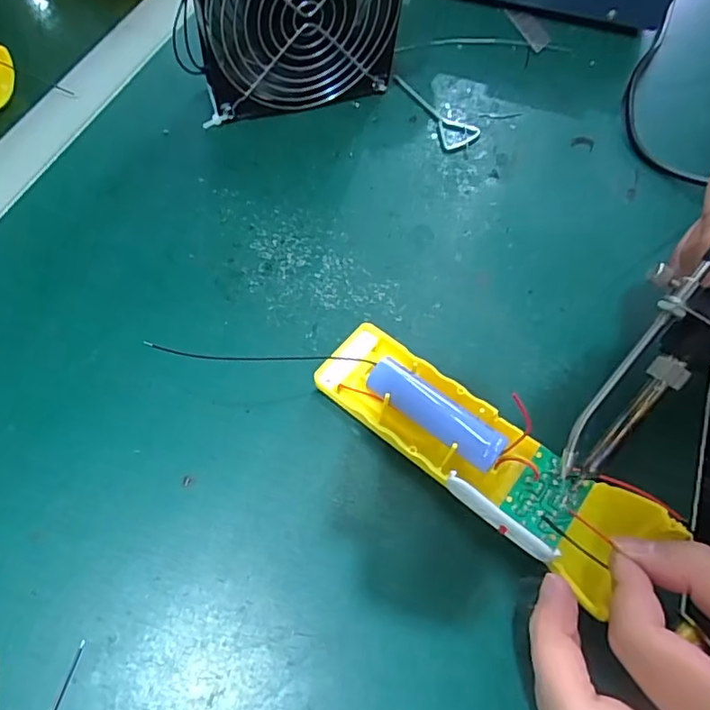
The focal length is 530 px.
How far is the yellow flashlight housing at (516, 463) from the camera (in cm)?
23.8
